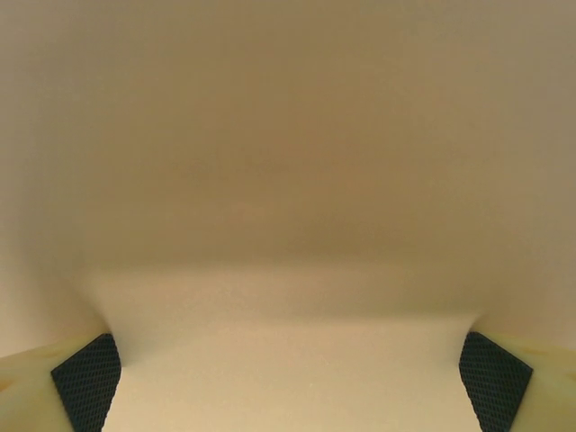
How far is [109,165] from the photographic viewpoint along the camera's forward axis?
0.07 meters

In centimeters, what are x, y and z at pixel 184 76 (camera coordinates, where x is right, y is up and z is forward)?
(-1.8, 2.6, 6.4)

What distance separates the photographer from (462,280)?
3.25 inches

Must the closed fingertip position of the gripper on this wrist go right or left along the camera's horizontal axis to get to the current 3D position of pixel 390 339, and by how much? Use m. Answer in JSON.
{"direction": "right", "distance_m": 0.026}

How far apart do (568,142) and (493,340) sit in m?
0.04

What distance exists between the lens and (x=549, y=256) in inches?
3.14

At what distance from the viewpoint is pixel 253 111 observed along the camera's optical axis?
67mm

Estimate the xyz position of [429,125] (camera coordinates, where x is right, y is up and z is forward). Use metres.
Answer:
(0.028, 0.018, 0.068)

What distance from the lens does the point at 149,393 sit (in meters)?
0.10

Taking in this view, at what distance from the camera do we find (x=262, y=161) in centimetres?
7.1

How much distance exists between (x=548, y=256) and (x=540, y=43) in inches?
1.80

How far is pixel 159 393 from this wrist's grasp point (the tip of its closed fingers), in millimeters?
40

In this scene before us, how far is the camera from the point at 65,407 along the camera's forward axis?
0.239ft

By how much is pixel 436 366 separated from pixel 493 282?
2.9cm

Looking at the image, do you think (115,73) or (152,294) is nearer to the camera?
(115,73)

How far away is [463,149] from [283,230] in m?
0.04

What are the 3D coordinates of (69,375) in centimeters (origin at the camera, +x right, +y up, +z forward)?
(-4.5, -3.4, 7.4)

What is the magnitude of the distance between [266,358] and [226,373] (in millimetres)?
13

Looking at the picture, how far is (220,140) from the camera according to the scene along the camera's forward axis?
0.227ft

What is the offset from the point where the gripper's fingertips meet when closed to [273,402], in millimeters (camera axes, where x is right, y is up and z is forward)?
(-5, -18, 8)

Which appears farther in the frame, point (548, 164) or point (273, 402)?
point (273, 402)

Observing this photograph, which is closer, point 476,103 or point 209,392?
point 476,103

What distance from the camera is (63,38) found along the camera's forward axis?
0.06 metres

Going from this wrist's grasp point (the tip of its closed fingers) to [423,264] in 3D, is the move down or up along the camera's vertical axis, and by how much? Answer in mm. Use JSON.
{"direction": "up", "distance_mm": 24}

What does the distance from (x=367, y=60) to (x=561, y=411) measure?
70mm
